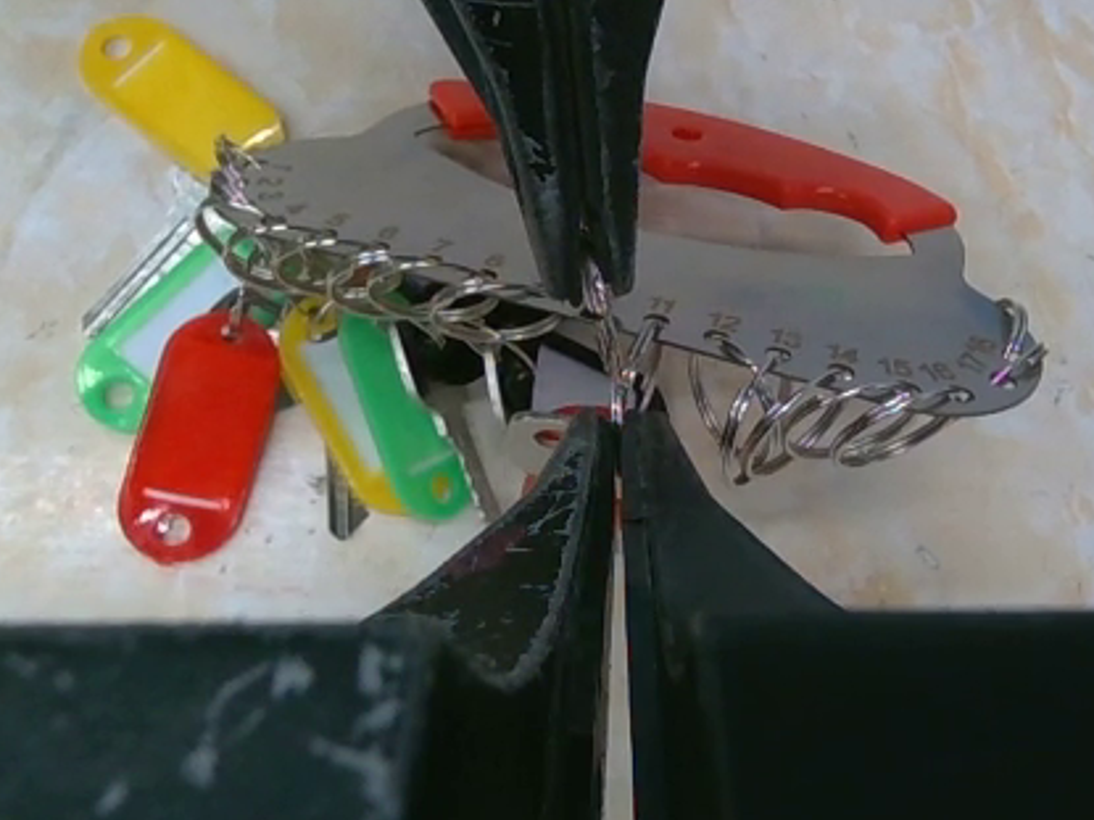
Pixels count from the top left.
Rotating the image by a half turn, which half holds the red-tagged key at (206, 425), right or left?
Right.
To avoid crossing, the arm entering from the image's right edge should take which object, the red handle at (691, 148) or the red-tagged key at (206, 425)?
The red handle.
